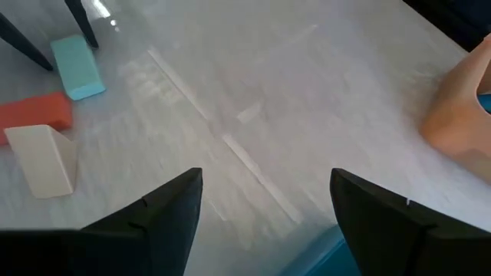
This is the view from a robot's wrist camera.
[request] Cropping away the lower part of the picture bit by bit, which of the red block seen at 44,110 or the teal block seen at 74,57 is the last to remain?
Options: the teal block | the red block
[reply] the teal block
[request] If the camera turned toward the teal block seen at 74,57 and badly overshot, from which edge of the view would the teal block seen at 74,57 leave, left or right?
Options: left | right
[reply] right
